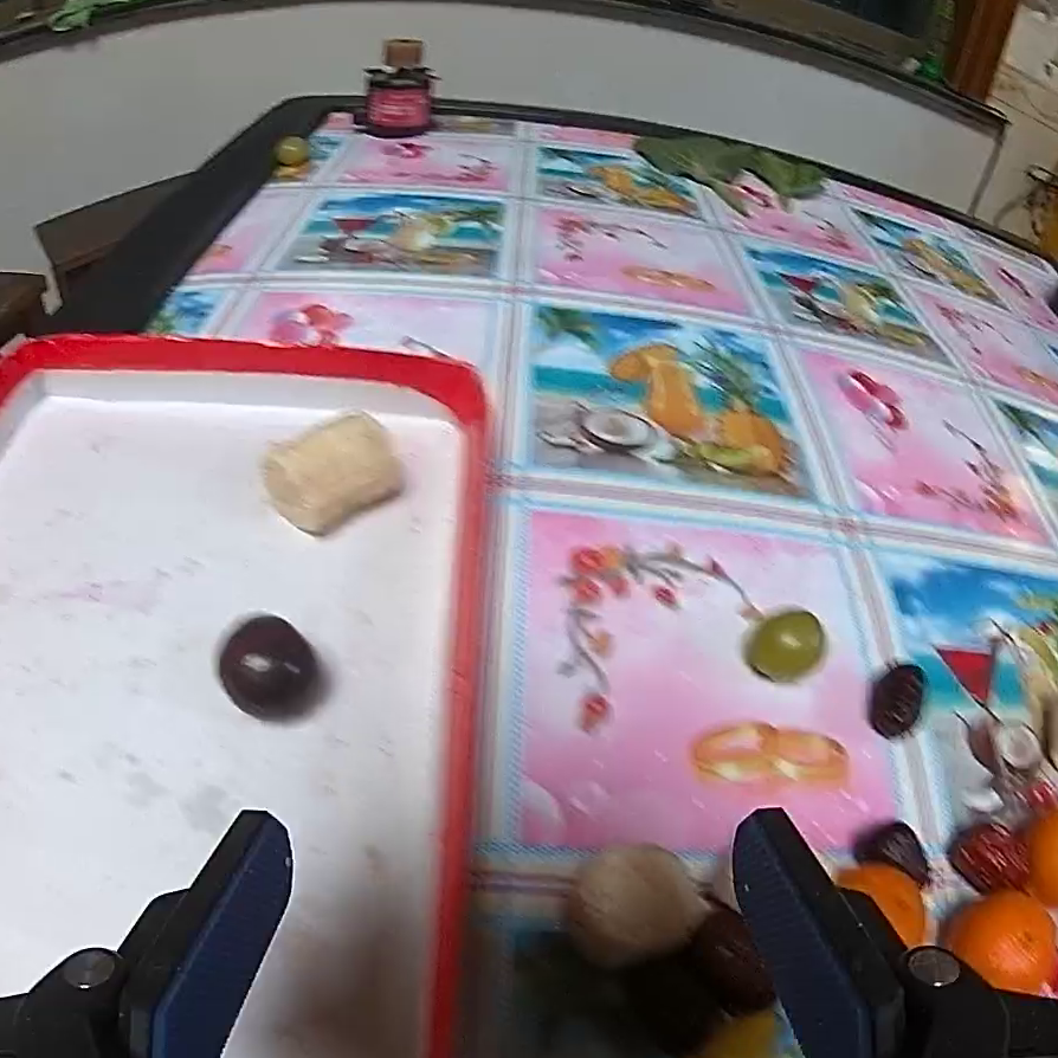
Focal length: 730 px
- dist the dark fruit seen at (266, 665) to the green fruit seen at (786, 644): 16 cm
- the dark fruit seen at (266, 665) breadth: 3 cm
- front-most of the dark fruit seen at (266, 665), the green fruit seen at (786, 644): the dark fruit
